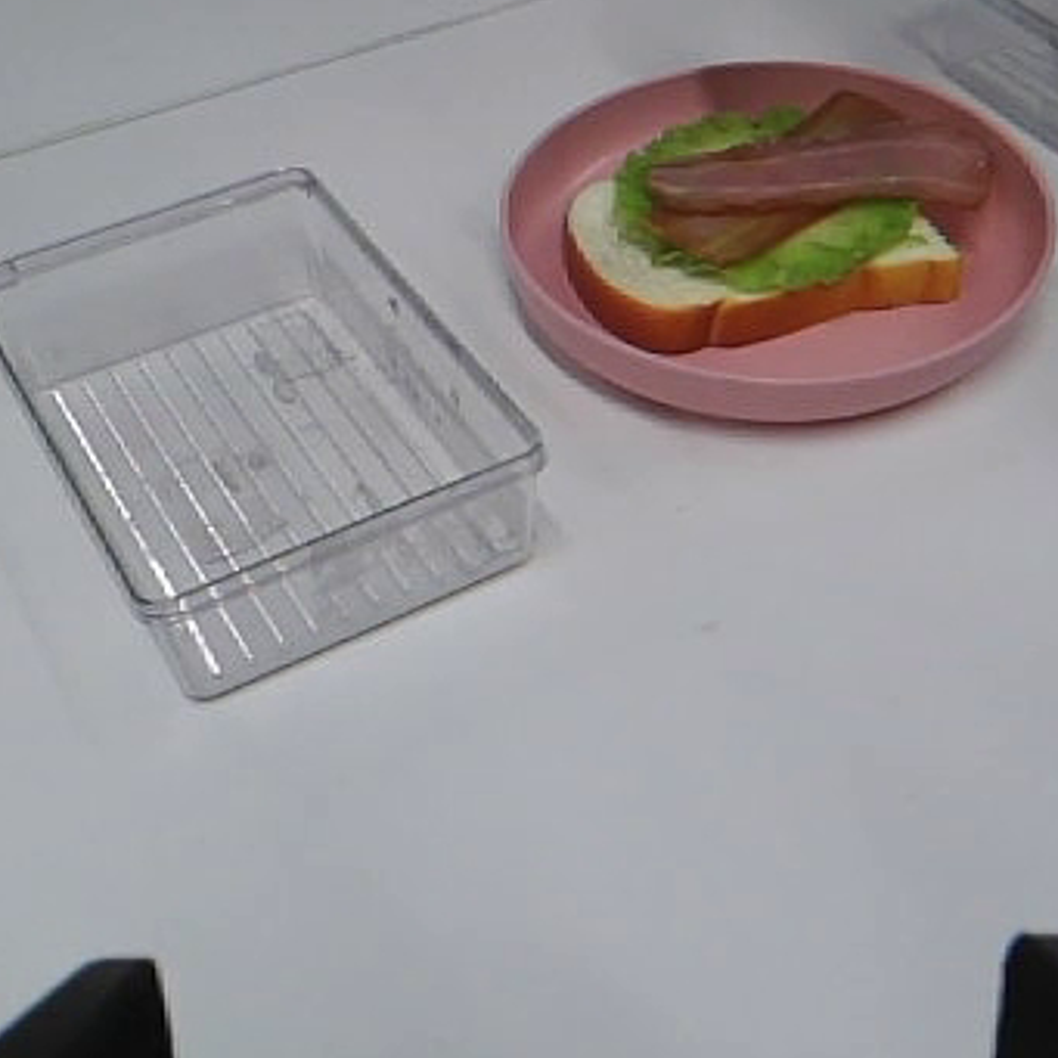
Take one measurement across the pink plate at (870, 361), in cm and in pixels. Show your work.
Actual span ≈ 20.5 cm
Edge pixels: (507, 242), (1050, 242)
Span in the image = 1050 - 507 = 543 px
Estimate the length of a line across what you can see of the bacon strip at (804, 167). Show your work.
Actual span ≈ 13.2 cm
Edge pixels: (649, 173), (987, 162)
Span in the image = sqrt((987 - 649)^2 + (173 - 162)^2) = 338 px
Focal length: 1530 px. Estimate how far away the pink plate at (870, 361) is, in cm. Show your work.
Distance = focal length * actual span / span in the image = 1530 * 20.5 / 543 = 57.8 cm
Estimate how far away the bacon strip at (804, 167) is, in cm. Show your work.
Distance = focal length * actual span / span in the image = 1530 * 13.2 / 338 = 59.8 cm
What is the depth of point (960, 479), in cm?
52.6
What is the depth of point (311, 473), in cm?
53.6
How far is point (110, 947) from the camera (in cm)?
41.3
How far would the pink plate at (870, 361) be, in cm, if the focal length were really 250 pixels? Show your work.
Distance = focal length * actual span / span in the image = 250 * 20.5 / 543 = 9.4 cm
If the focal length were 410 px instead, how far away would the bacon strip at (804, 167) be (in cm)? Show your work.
Distance = focal length * actual span / span in the image = 410 * 13.2 / 338 = 16.0 cm
